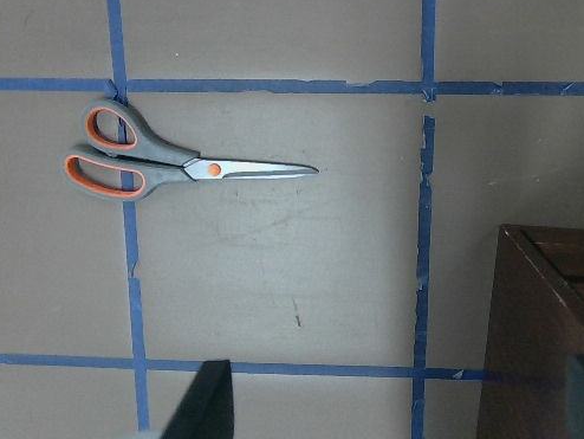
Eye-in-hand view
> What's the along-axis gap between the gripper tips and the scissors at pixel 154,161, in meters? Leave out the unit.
0.285
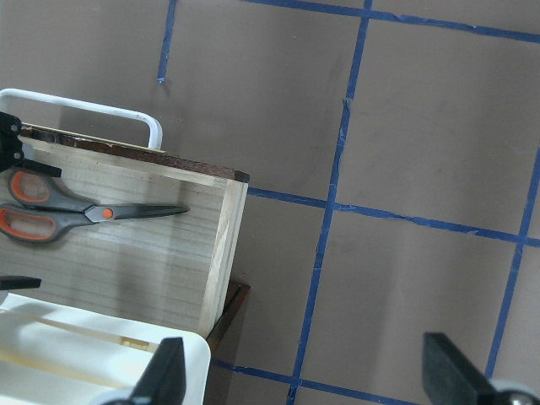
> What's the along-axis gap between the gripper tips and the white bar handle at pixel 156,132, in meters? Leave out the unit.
0.210
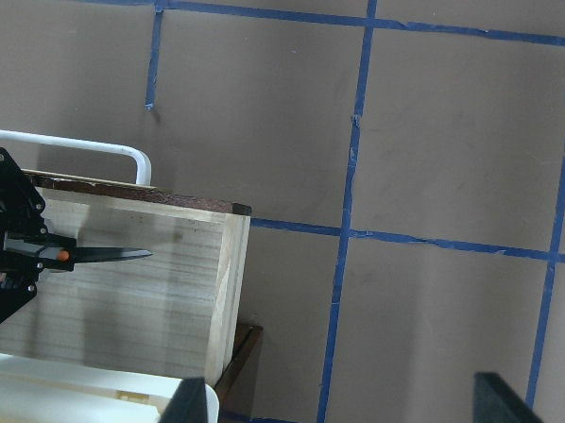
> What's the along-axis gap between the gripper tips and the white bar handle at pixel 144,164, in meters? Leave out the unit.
0.211
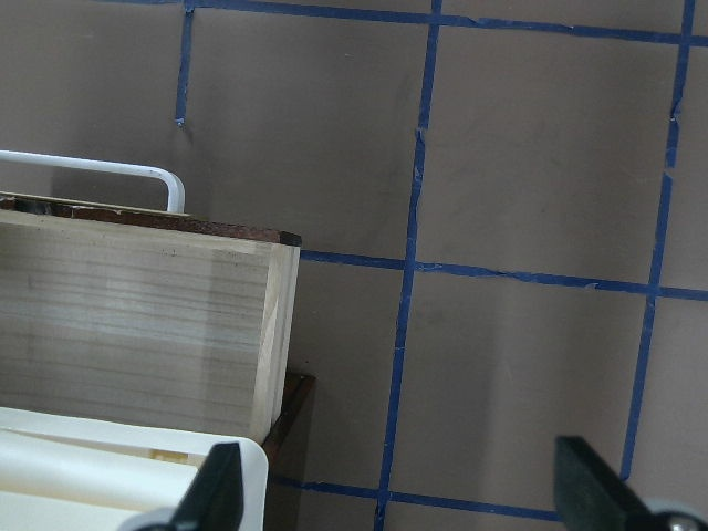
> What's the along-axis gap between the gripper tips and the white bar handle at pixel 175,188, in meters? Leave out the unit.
0.217
